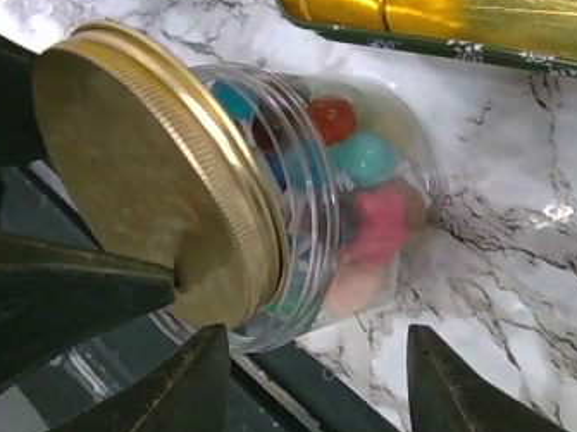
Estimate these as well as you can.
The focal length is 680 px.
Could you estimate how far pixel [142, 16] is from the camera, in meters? 0.301 meters.
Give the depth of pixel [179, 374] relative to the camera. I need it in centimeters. 11.0 centimeters.
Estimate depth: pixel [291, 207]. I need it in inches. 6.4 inches.
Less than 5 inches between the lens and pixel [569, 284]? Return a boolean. False
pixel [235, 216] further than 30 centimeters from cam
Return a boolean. False
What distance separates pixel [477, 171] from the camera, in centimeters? 20.0 centimeters.
